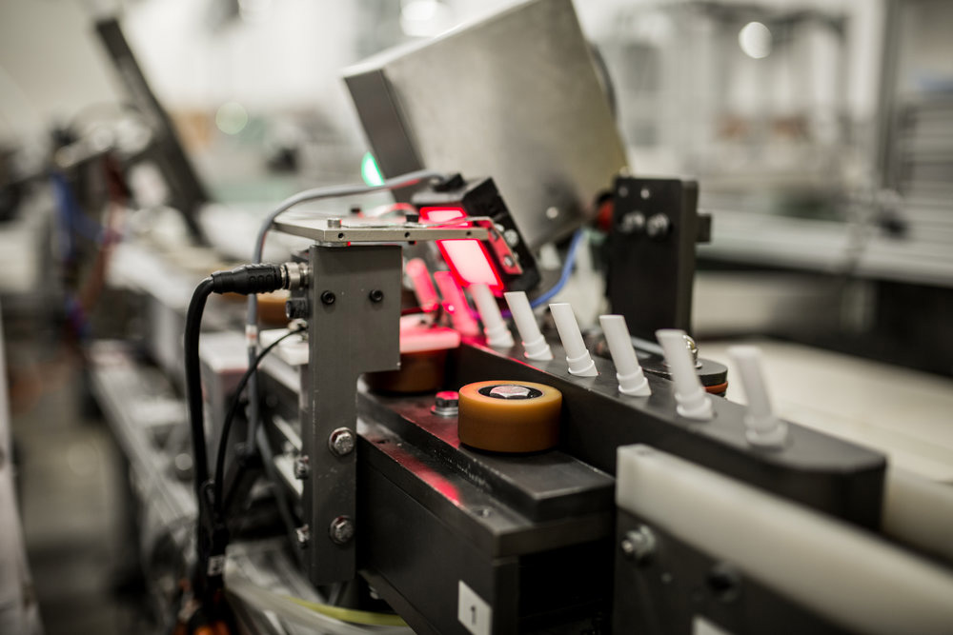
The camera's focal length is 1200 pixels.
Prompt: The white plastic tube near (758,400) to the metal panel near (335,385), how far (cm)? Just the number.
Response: 21.0

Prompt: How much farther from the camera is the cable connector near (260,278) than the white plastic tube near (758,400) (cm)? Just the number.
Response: 10.8

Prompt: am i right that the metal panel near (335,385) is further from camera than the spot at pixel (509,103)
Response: No

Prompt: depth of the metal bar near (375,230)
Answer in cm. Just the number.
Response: 56.3

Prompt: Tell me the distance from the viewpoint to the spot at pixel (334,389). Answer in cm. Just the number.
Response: 58.2

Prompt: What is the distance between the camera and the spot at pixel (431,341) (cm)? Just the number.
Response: 64.6

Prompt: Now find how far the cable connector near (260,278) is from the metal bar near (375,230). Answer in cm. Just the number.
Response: 6.4

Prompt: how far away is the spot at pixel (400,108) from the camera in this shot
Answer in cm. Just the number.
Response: 66.8

